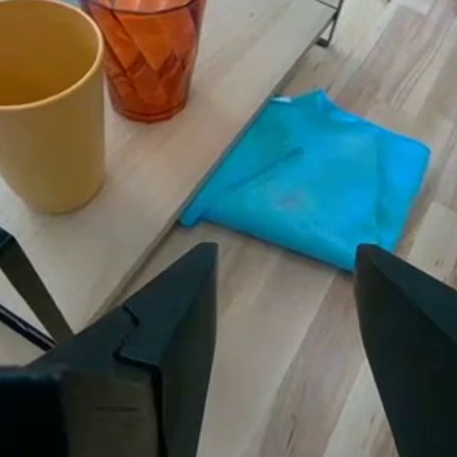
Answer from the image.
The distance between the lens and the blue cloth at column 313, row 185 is 41.4 cm.
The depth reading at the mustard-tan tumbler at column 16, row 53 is 29.4 cm.
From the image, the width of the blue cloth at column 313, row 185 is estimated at 15.3 cm.
